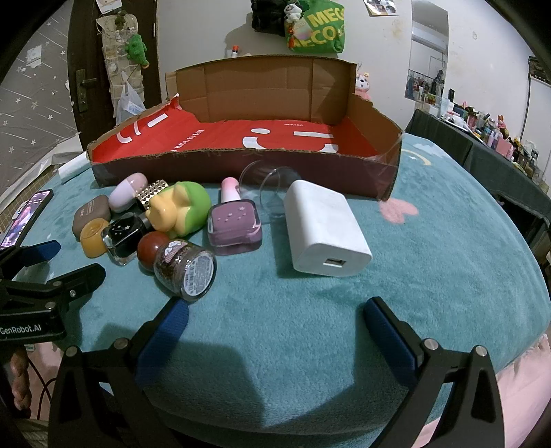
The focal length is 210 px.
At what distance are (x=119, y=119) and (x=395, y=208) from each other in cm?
141.3

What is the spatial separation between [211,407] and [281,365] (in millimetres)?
40

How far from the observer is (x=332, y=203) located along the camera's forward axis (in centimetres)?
13.3

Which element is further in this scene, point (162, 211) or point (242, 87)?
point (242, 87)

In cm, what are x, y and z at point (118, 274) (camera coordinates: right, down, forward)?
(-11.5, 2.6, 12.1)

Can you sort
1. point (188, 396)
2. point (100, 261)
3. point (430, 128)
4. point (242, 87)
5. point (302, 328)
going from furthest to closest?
point (430, 128), point (242, 87), point (100, 261), point (302, 328), point (188, 396)

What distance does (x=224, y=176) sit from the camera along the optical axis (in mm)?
191

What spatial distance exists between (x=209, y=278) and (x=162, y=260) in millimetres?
29

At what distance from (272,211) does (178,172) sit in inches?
4.30

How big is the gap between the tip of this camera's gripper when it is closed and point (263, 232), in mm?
49

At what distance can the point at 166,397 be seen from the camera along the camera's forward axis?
0.071 meters

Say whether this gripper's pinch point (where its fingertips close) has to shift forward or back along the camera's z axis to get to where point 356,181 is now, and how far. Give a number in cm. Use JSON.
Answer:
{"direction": "forward", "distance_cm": 4.6}

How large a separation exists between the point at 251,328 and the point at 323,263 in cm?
5.2

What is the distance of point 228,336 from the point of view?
9.8 centimetres

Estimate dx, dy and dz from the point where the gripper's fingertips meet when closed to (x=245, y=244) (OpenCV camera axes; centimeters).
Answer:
(-2.2, -3.3, 0.8)

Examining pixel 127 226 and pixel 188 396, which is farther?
pixel 127 226

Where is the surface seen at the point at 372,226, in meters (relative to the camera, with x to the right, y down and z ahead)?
(0.078, -0.011, 0.160)

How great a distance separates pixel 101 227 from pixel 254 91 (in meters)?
0.359

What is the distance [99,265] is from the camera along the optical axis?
4.54 inches

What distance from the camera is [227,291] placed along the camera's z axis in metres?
0.118

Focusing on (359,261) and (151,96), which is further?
(151,96)

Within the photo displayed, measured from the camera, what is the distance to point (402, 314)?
0.343 ft

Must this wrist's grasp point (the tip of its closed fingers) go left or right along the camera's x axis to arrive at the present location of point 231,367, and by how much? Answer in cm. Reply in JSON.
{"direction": "left", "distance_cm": 2.3}

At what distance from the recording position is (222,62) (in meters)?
0.292

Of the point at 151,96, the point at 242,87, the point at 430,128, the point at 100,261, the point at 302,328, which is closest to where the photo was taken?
the point at 302,328

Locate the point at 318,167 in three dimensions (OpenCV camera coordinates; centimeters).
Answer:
(3.5, -6.0, 16.8)

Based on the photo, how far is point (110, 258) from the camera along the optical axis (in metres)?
0.130
